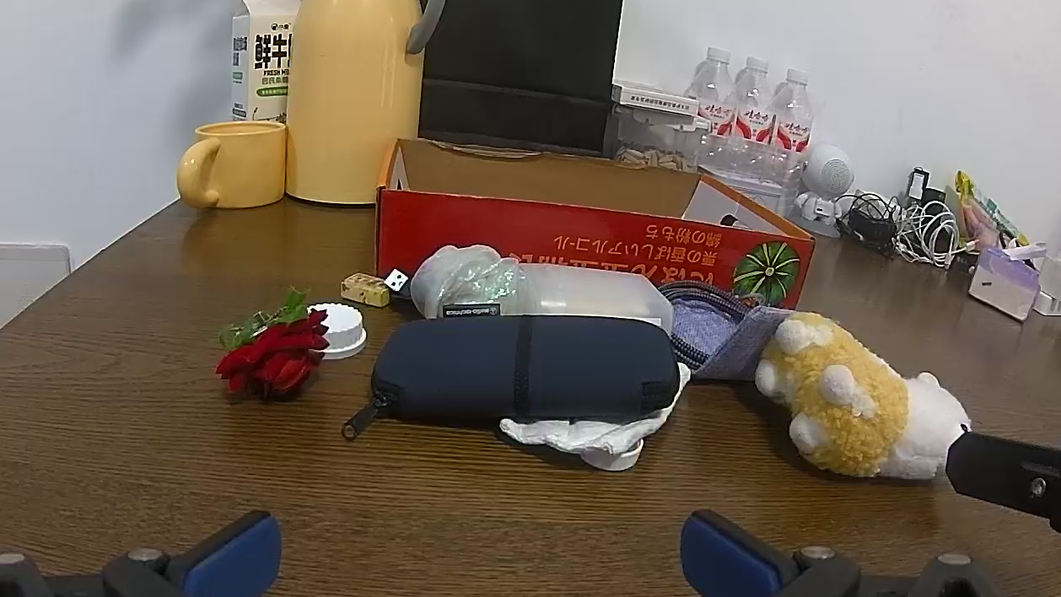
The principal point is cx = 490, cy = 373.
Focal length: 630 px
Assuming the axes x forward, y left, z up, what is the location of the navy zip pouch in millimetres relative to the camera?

(275, -20, -2)

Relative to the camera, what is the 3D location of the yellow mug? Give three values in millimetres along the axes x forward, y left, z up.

(557, 237, 190)

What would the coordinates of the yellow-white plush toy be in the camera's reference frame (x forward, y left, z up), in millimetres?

(255, -174, -22)

